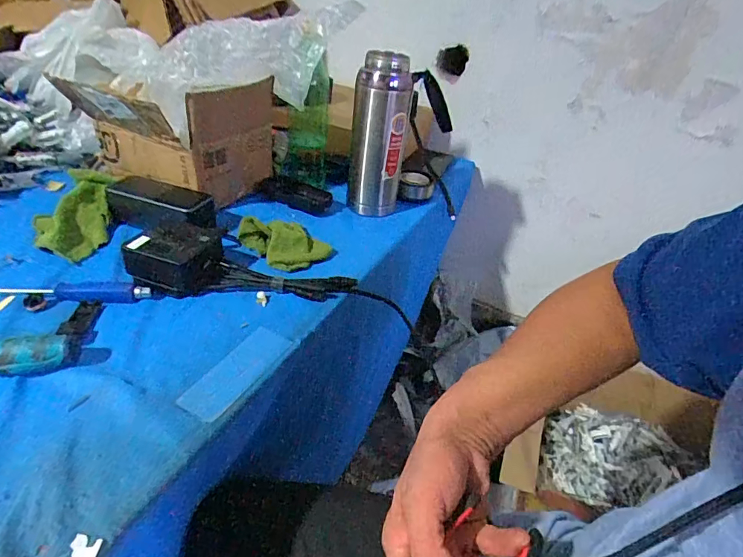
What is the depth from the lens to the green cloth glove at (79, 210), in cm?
56.4
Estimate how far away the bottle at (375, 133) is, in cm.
63.3
